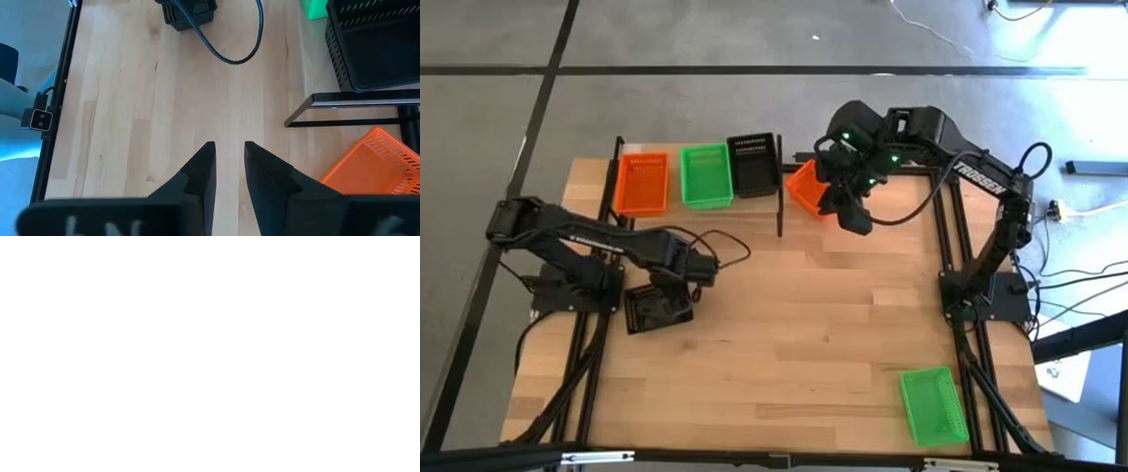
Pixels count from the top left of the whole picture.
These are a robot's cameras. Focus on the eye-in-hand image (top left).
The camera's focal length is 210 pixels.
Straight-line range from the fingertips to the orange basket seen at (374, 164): forty centimetres.
